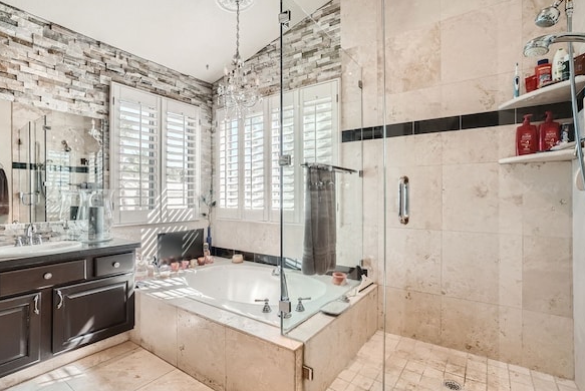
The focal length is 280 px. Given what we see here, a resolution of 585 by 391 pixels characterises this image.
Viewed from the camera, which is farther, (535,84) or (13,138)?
(13,138)

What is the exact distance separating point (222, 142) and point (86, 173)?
1406 mm

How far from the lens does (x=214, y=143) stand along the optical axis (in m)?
3.64

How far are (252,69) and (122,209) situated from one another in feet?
6.67

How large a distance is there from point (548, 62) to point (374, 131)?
115 cm

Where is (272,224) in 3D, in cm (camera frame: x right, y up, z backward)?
(-21, -31, -304)

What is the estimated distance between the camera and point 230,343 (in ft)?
5.69

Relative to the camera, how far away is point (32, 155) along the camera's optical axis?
2316mm

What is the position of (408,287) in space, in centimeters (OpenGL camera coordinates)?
(94, -74, -226)

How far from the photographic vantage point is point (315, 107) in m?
2.35

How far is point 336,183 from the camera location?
2.20m

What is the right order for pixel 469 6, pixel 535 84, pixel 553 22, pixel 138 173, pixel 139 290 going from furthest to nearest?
pixel 138 173
pixel 139 290
pixel 469 6
pixel 535 84
pixel 553 22

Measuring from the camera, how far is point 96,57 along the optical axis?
8.70 ft

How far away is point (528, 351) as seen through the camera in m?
1.81

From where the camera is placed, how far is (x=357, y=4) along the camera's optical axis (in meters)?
2.55

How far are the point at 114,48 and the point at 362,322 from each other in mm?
3283

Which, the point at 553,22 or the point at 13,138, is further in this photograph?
the point at 13,138

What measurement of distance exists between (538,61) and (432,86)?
626mm

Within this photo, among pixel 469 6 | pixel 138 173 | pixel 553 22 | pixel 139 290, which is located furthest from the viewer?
pixel 138 173

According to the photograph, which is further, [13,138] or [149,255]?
[149,255]

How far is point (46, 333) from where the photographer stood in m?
1.94

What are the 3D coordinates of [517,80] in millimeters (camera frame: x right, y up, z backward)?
(1443, 736, -1775)

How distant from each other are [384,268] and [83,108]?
9.81 ft
